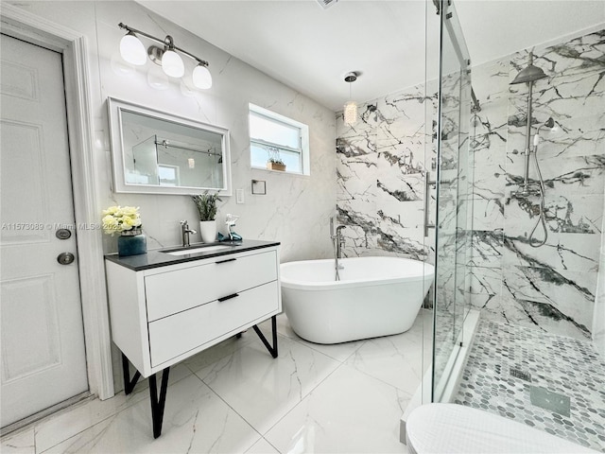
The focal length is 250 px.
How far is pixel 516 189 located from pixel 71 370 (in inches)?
134

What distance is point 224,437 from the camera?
116cm

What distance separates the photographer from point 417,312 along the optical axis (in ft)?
6.84

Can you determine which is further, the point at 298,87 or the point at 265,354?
the point at 298,87

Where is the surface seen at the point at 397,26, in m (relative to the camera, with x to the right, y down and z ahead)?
(0.66, -1.40, 1.71)

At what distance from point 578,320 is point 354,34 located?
108 inches

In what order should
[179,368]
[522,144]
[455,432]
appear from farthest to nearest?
[522,144], [179,368], [455,432]

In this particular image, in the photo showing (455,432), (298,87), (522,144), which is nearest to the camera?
(455,432)

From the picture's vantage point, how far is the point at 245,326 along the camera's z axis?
152 centimetres

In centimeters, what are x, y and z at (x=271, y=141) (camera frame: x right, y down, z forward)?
(-31, -86, 246)

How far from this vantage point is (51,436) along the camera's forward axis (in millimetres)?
1174

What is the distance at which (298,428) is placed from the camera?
1.20m

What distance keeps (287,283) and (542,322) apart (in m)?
2.13

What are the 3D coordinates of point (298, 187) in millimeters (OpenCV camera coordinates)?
(-46, -421, 2631)

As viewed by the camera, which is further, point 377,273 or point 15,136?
point 377,273

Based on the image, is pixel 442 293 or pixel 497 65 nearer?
pixel 442 293

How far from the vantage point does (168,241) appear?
1.65m

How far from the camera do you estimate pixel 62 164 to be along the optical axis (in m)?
1.34

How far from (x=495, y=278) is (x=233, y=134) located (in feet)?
8.62

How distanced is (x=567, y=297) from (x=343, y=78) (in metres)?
2.63

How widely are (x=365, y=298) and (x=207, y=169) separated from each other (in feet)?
5.06

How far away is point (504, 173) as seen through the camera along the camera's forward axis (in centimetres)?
212

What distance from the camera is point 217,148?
1.90 m
